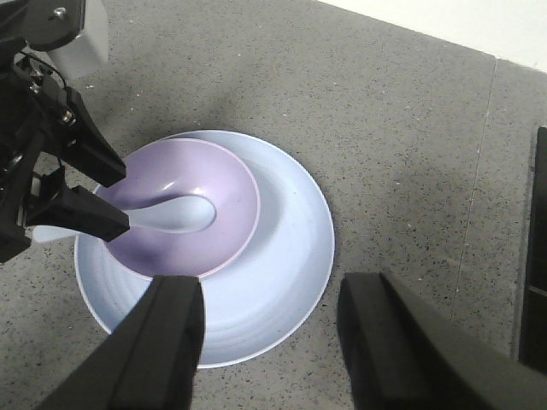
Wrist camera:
How far from point (342, 107) is point (497, 14) (centimeters)?
Answer: approx. 22.7 cm
Do you think point (342, 107) or point (80, 246) is closer to the camera?
Answer: point (80, 246)
How much distance separates the camera from point (30, 145) (centimeters)?
Answer: approx. 23.2 cm
If you measured straight from point (191, 82) to point (30, 145) with a ruler, what would you get (centimeters)?
Answer: approx. 28.8 cm
